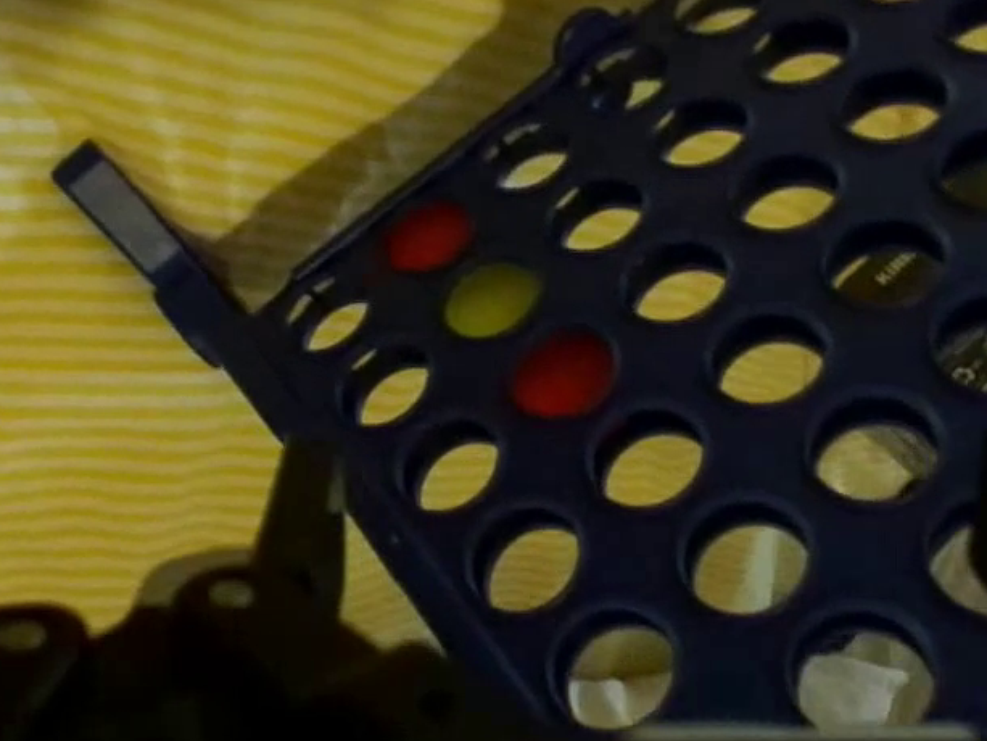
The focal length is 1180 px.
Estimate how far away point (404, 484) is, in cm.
27.8
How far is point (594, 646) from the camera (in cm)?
25.9
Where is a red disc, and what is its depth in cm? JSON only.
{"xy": [564, 371], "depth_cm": 28.0}
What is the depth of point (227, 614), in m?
0.111
